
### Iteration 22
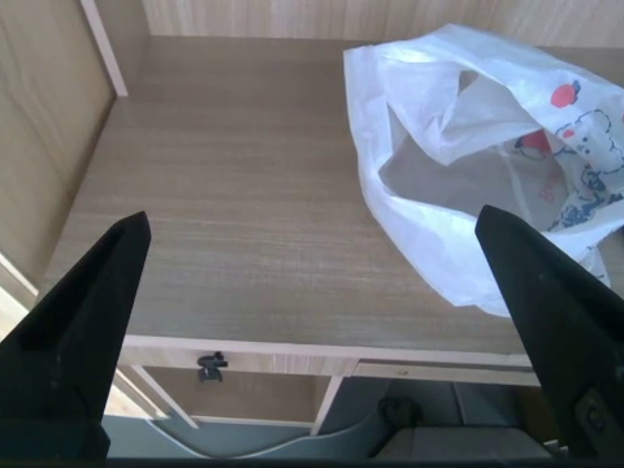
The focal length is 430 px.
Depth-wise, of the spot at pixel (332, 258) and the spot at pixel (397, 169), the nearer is the spot at pixel (332, 258).
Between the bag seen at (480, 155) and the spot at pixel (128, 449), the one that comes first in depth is the bag seen at (480, 155).
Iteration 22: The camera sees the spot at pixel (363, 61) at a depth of thirty-eight centimetres.
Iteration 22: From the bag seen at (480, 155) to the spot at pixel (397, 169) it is ten centimetres.

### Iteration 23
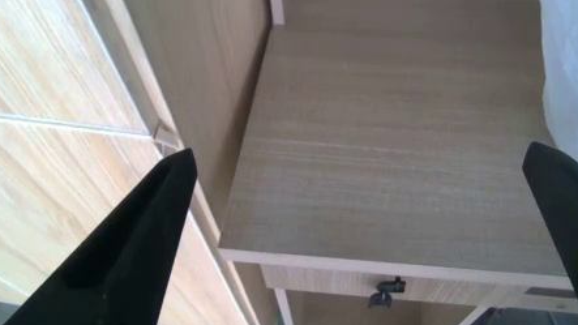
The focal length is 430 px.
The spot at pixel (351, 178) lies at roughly forty-three centimetres from the camera.
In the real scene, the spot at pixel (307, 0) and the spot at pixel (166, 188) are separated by fifty-six centimetres, point to point.
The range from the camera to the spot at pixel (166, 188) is eleven centimetres.
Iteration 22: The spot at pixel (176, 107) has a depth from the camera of fifty-four centimetres.
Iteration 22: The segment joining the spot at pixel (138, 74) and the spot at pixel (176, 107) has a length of nine centimetres.
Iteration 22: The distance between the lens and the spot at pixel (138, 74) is fifty-seven centimetres.
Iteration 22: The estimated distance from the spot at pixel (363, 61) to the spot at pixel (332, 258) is eighteen centimetres.
